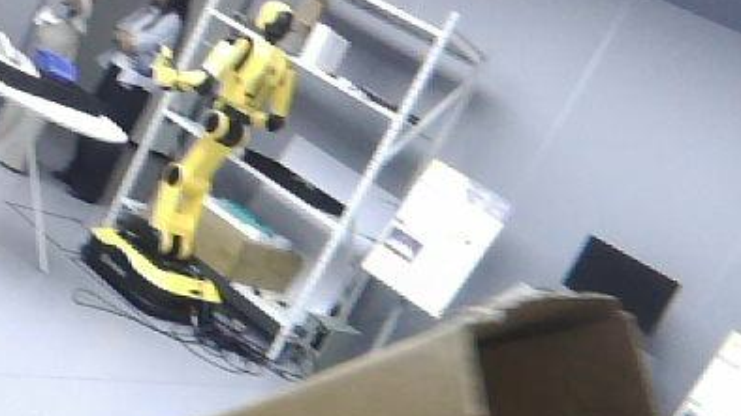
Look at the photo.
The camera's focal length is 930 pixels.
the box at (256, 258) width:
0.33 metres
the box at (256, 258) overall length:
0.60 metres
